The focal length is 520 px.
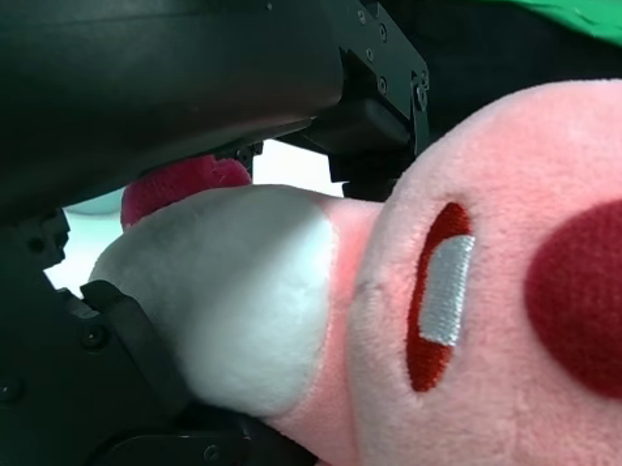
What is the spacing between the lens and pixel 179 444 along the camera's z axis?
0.281 feet

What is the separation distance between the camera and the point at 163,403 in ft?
0.282

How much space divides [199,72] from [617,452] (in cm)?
7.0

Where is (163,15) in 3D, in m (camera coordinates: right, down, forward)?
(-0.018, -0.027, 0.066)

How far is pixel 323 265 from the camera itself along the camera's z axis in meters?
0.087

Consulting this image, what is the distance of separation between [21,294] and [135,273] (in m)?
0.025

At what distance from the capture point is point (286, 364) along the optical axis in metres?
0.086

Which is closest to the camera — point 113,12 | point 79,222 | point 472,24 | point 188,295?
point 113,12

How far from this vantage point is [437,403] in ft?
0.228

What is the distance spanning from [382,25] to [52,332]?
10.0cm

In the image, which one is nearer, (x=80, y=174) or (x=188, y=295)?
(x=80, y=174)

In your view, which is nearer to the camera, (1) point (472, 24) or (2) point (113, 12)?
(2) point (113, 12)

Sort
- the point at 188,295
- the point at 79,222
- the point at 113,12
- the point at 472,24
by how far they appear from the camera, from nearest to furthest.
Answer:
the point at 113,12 → the point at 188,295 → the point at 79,222 → the point at 472,24

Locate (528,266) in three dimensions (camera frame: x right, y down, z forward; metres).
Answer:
(0.029, 0.004, 0.066)

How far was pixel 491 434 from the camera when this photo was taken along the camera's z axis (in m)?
0.064

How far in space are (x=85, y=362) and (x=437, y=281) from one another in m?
0.054

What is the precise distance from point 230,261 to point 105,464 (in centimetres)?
3.7

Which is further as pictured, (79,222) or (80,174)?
(79,222)

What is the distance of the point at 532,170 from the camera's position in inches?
2.77

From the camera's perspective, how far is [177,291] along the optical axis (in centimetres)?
9.4

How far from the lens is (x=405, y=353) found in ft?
0.244

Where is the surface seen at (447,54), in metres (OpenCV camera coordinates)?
(0.187, -0.246, 0.700)
